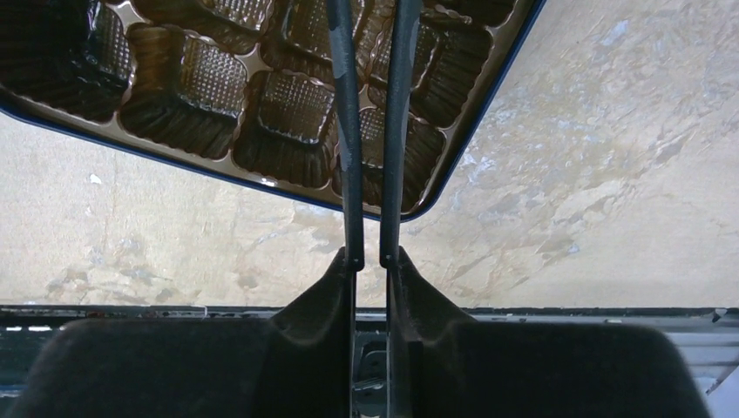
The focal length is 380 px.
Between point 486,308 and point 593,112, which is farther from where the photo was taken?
point 486,308

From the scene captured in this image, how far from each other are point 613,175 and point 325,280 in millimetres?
236

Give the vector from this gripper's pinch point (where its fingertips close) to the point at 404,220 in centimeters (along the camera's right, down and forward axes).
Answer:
(1.5, -1.3, 3.2)

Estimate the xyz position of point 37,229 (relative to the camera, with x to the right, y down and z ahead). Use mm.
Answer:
(-200, 8, 220)

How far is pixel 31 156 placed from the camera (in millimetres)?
198

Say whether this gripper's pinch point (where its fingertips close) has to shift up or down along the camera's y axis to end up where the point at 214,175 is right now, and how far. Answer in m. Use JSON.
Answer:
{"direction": "up", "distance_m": 0.032}

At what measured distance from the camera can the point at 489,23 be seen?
149 millimetres

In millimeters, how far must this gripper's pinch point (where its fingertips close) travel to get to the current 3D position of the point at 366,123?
84

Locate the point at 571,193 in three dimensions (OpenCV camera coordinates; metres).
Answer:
(0.133, -0.015, 0.258)

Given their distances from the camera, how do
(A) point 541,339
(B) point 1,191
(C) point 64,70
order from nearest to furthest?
(A) point 541,339
(C) point 64,70
(B) point 1,191

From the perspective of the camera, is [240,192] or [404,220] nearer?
[404,220]

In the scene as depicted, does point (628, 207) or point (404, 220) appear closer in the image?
point (404, 220)

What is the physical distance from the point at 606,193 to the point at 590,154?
0.123 feet

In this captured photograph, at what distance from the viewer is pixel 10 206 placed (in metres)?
0.211

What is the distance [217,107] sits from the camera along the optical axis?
190 mm

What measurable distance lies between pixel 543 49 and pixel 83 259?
301 mm

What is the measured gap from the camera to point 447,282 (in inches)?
11.29

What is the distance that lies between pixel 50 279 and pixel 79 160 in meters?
0.093

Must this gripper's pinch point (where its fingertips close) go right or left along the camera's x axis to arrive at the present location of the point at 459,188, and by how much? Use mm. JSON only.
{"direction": "right", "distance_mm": 55}

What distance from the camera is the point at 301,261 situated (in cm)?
25.9

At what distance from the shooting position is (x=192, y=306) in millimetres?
266

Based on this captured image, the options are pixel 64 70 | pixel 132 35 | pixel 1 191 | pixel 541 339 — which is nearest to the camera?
pixel 541 339

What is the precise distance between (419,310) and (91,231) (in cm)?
23.0

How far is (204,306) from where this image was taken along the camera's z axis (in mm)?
268

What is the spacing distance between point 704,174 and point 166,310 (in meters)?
0.393

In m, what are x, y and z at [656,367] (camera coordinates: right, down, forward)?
(0.024, 0.013, 0.032)

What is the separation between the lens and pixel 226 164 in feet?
0.505
